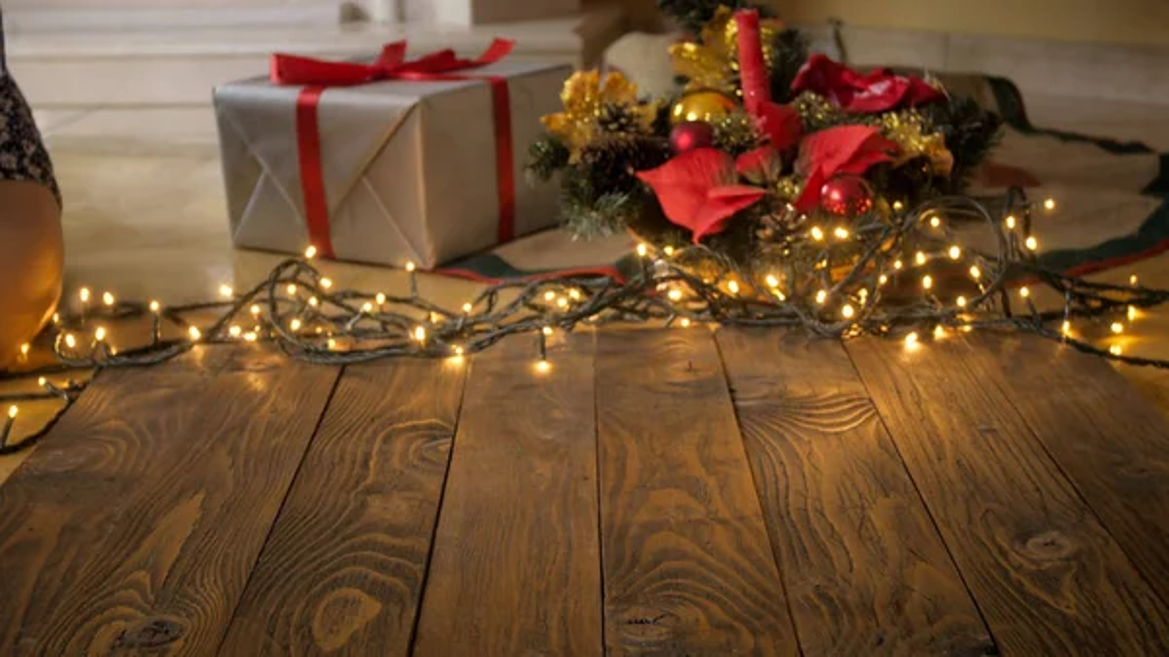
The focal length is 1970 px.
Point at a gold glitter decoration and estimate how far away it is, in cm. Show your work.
Position in the image: (593, 106)
Edges: (544, 125), (655, 102)
Apparent span = √((655 - 544)² + (125 - 102)²) = 113 px
Real span ≈ 11.4 cm
Distance from the camera = focal length × real span / apparent span = 1970 × 11.4 / 113 = 198.7 cm
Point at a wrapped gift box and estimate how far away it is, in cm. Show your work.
Position in the image: (386, 162)
Edges: (226, 174), (527, 151)
Apparent span = √((527 - 226)² + (174 - 151)²) = 302 px
Real span ≈ 32.2 cm
Distance from the camera = focal length × real span / apparent span = 1970 × 32.2 / 302 = 210.0 cm
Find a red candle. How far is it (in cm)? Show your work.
Position in the image: (753, 63)
Edges: (747, 10), (756, 115)
Apparent span = √((756 - 747)² + (115 - 10)²) = 105 px
Real span ≈ 10.5 cm
Distance from the camera = focal length × real span / apparent span = 1970 × 10.5 / 105 = 197.0 cm
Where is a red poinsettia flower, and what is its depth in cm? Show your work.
Position in the image: (862, 86)
Edges: (795, 77), (942, 98)
Apparent span = √((942 - 795)² + (98 - 77)²) = 148 px
Real span ≈ 15.6 cm
Distance from the camera = focal length × real span / apparent span = 1970 × 15.6 / 148 = 207.6 cm
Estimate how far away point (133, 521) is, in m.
1.536
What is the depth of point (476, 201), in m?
2.142
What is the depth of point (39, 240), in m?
1.863
